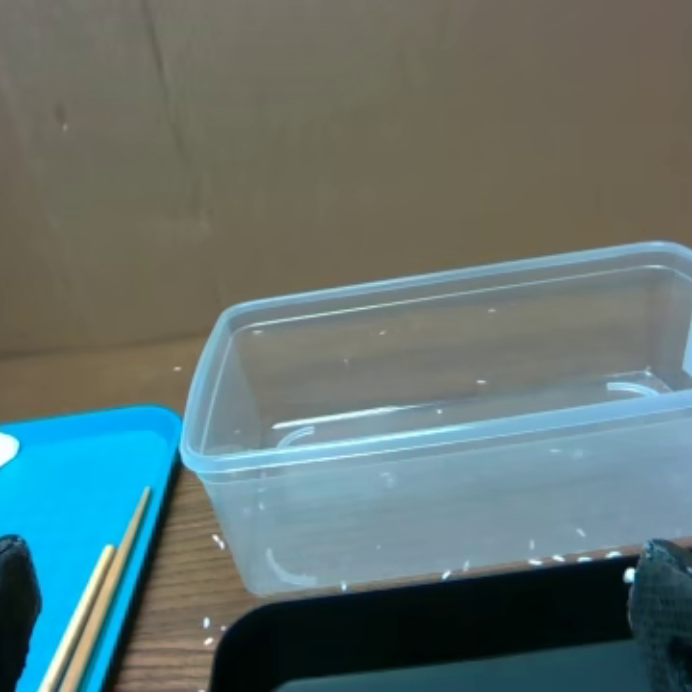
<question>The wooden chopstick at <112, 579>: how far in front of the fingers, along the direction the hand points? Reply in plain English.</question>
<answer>For the fingertips to be even with the wooden chopstick at <112, 579>, the arm must advance 7.3 inches.</answer>
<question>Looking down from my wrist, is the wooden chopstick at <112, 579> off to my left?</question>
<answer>Yes.</answer>
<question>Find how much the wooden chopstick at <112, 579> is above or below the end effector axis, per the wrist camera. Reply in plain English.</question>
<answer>The TCP, moving up or down in the tool frame to center on the wooden chopstick at <112, 579>, needs to go 7.5 inches down.</answer>
